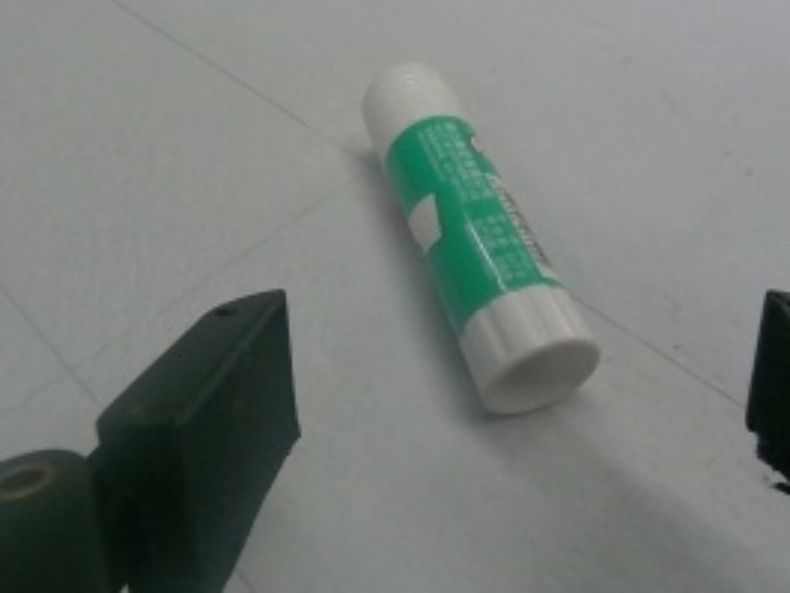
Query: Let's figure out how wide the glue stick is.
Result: About 22mm.
